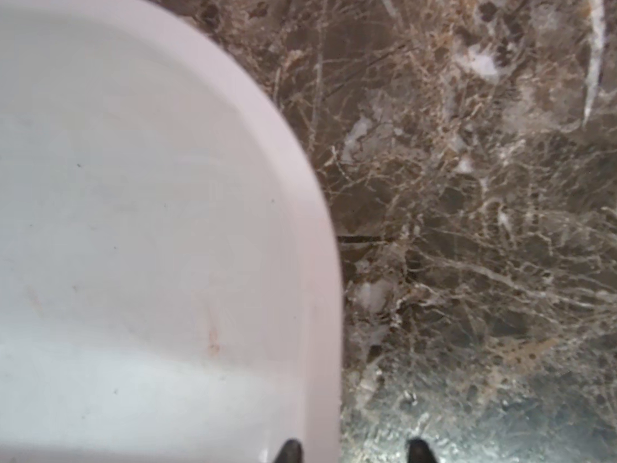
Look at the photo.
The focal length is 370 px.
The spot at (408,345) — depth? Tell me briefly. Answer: Close to 12.5 cm.
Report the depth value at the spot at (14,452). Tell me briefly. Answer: Maybe 13.8 cm.
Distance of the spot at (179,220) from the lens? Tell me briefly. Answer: Close to 12.8 cm.
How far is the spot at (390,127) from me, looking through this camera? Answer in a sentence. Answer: I'd say 12.3 cm.
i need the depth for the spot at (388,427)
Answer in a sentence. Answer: The depth is 12.7 cm.
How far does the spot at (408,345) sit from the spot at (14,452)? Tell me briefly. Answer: About 13.9 cm.
